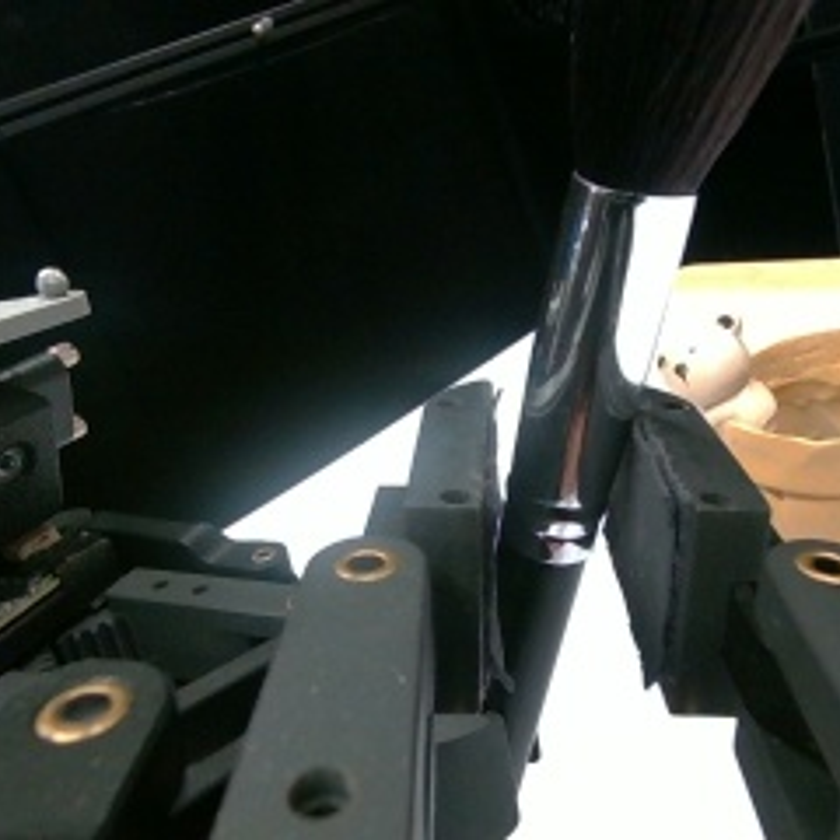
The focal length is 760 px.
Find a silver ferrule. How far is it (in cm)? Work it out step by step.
Position in the image: (621, 239)
Edge pixels: (548, 562), (632, 194)
Span in pixels = sqrt((632 - 548)^2 + (562 - 194)^2) = 377 px
Real span: about 4.3 cm
Depth = focal length * real span / span in pixels = 760 * 4.3 / 377 = 8.7 cm
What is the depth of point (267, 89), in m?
1.089
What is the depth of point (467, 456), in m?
0.083
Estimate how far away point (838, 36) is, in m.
1.091
